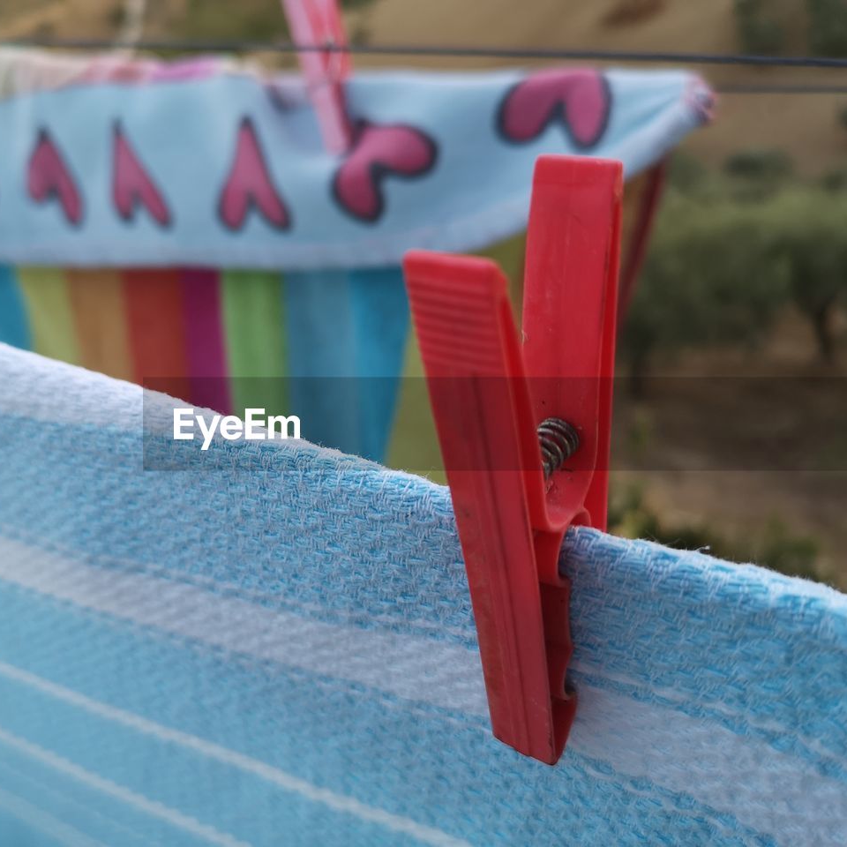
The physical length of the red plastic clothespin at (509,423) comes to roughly 7.6 cm.
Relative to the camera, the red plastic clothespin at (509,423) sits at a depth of 15.6 cm.
